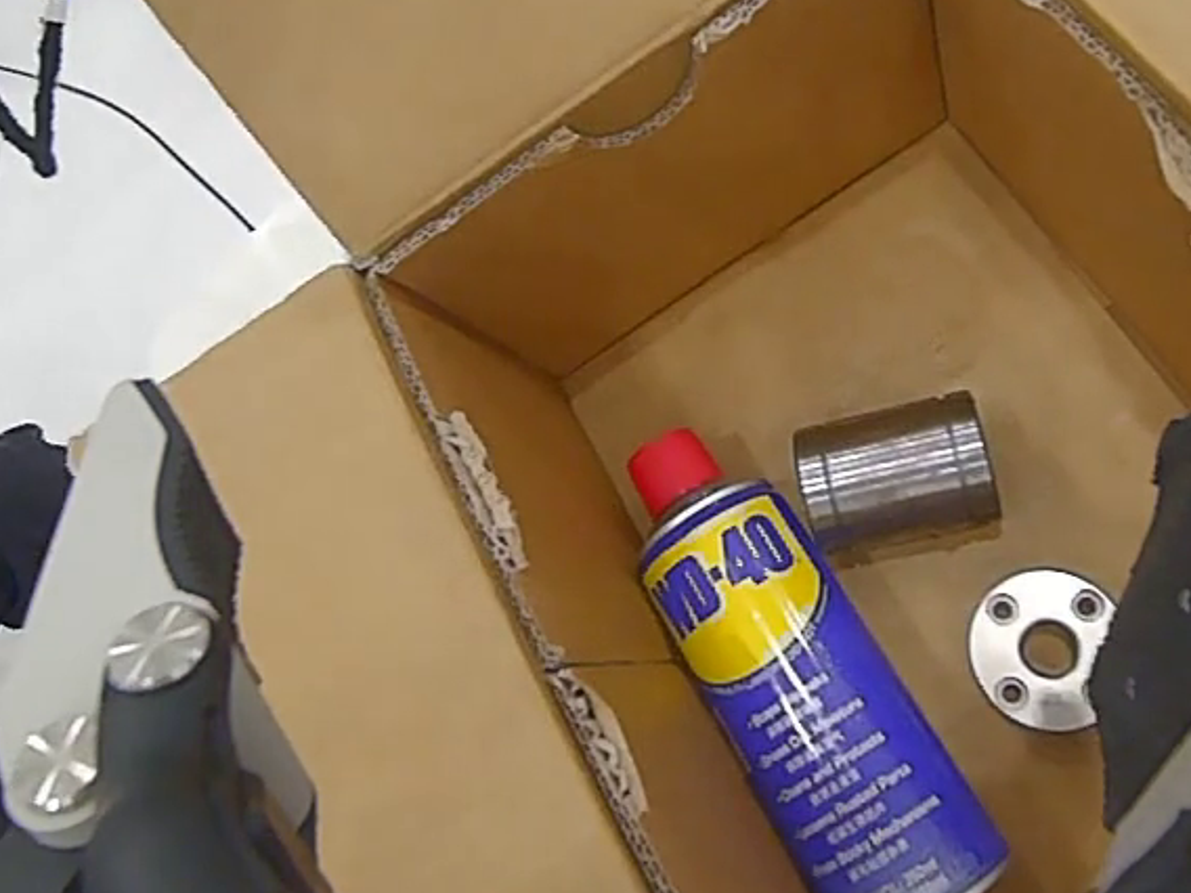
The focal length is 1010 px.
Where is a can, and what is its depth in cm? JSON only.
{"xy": [860, 787], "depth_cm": 33.1}
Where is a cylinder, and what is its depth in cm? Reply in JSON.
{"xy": [896, 470], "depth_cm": 37.5}
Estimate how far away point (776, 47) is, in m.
0.345
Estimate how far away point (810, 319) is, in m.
0.452
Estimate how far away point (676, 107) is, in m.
0.346
